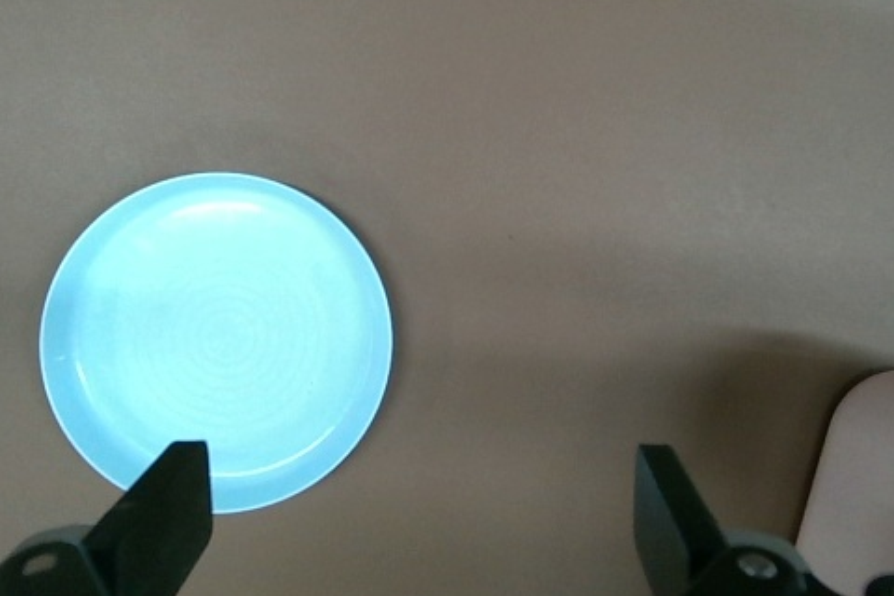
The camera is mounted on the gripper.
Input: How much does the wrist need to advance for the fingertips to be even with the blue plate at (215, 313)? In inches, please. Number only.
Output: 8.7
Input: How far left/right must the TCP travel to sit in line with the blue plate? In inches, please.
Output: left by 4.9
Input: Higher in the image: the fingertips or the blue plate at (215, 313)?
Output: the blue plate at (215, 313)
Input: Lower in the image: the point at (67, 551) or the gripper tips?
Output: the point at (67, 551)
